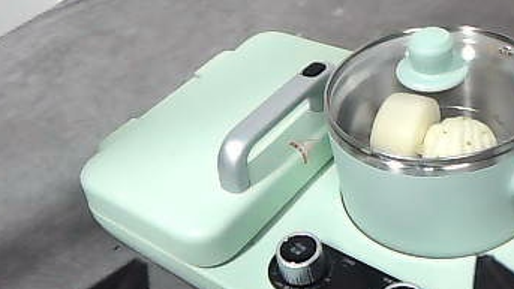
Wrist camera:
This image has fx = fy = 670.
From the steamer at <438, 172>, the spot where the smooth block at <403, 125> is lies, in the camera's frame, 1.2 cm to the left, 2.9 cm up and 6.6 cm forward.
Decreasing the gripper's distance from the ridged dome requires a lateral move to the right.
